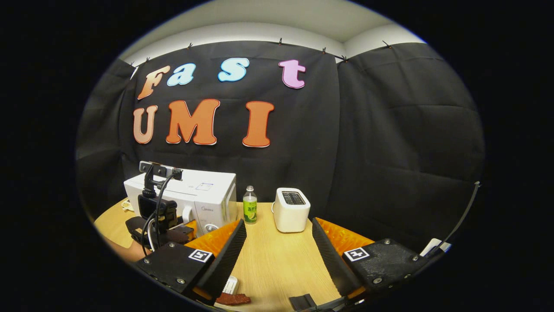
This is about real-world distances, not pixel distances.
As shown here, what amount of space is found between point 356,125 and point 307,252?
2.623 ft

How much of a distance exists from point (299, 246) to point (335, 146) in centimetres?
69.4

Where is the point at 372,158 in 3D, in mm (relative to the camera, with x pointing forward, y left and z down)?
(624, -517, -5)

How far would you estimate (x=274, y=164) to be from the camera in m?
0.789

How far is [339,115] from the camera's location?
829 mm

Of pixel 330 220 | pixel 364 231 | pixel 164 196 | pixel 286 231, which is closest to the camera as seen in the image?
pixel 164 196

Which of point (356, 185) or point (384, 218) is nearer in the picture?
point (384, 218)

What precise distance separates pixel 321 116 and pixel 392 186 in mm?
627

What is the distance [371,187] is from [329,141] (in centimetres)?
41.7

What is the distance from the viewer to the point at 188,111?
63.2 cm

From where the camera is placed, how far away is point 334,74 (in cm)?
77.3

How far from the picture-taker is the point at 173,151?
0.654 meters

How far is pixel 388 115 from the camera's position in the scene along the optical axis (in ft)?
1.699

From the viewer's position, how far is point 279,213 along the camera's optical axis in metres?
0.518

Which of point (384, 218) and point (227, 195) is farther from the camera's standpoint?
point (384, 218)

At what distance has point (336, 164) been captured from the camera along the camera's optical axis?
85.4 cm

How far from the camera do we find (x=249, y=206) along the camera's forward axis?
21.15 inches

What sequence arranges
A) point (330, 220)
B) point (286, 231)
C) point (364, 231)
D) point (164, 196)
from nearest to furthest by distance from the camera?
point (164, 196)
point (286, 231)
point (364, 231)
point (330, 220)

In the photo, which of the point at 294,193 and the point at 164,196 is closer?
the point at 164,196

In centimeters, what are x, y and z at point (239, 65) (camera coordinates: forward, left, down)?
(63.9, 23.7, -66.0)

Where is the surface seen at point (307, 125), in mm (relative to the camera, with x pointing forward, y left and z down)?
(788, -180, -228)

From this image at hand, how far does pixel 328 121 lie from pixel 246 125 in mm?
505

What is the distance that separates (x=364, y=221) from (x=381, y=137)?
54.0 centimetres
